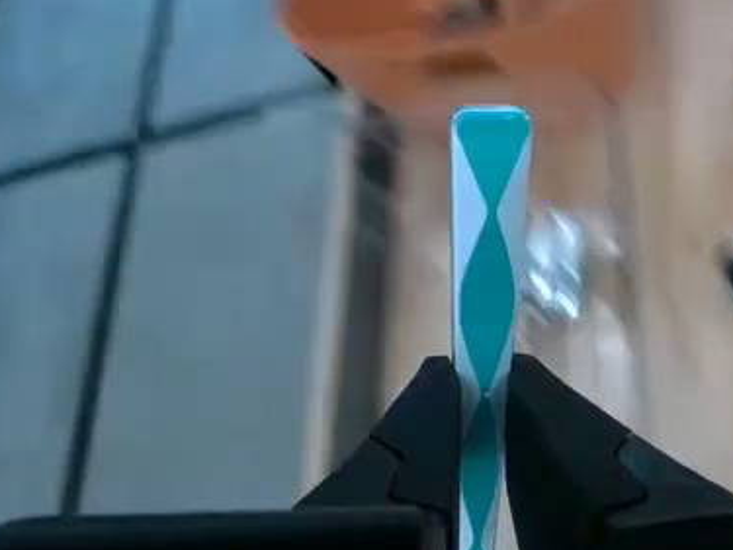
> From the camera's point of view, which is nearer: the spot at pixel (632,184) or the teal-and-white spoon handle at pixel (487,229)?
The teal-and-white spoon handle at pixel (487,229) is in front.
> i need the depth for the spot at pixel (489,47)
I'd estimate 28.7 centimeters.
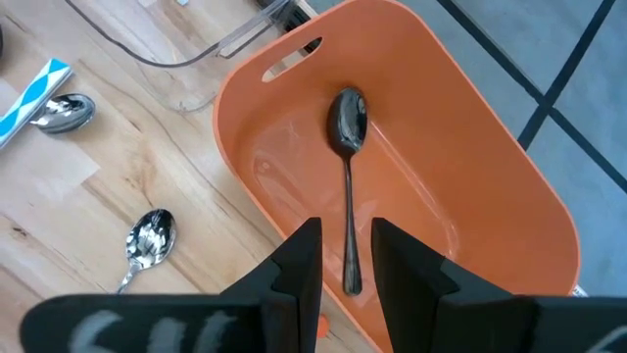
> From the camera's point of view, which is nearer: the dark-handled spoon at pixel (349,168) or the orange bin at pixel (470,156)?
The orange bin is in front.
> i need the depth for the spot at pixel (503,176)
I'd estimate 27.1 centimeters.
